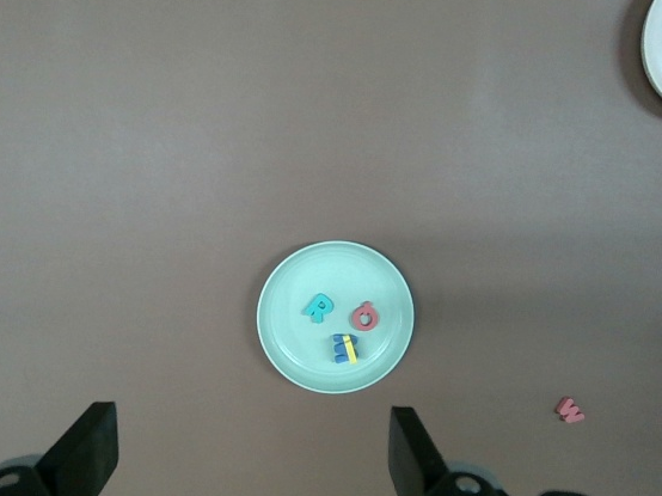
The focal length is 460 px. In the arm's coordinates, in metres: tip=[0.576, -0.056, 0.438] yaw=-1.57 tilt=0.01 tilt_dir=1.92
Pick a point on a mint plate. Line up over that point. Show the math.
Mint plate: at (292, 334)
Going straight down, the gripper lands at: (279, 273)
Offset right in the image ≈ 0.014 m
Offset up in the image ≈ -0.084 m
Image right, in the arm's axes = (cos(yaw), sin(yaw)) = (cos(-1.57), sin(-1.57)) = (0.001, -1.000)
Image up, in the arm's axes = (-sin(yaw), cos(yaw)) = (1.000, 0.001)
Move = offset right · image right + offset up · image up = 0.014 · (0.001, -1.000) + (-0.084) · (1.000, 0.001) = (-0.084, -0.014) m
Goal = tip + move = (0.576, -0.056) + (-0.084, -0.014) = (0.492, -0.070) m
Distance to move = √((-0.084)² + (-0.014)²) = 0.085 m
Already lined up (within 0.02 m)? 0.085 ≥ 0.02, so no
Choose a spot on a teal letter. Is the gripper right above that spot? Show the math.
Teal letter: at (318, 307)
Going straight down, the gripper lands at: (279, 273)
Offset right in the image ≈ 0.049 m
Offset up in the image ≈ -0.048 m
Image right, in the arm's axes = (cos(yaw), sin(yaw)) = (cos(-1.57), sin(-1.57)) = (0.001, -1.000)
Image up, in the arm's axes = (-sin(yaw), cos(yaw)) = (1.000, 0.001)
Move = offset right · image right + offset up · image up = 0.049 · (0.001, -1.000) + (-0.048) · (1.000, 0.001) = (-0.048, -0.049) m
Goal = tip + move = (0.576, -0.056) + (-0.048, -0.049) = (0.528, -0.105) m
Distance to move = √((-0.048)² + (-0.049)²) = 0.069 m
Lined up (within 0.02 m)? 0.069 ≥ 0.02, so no
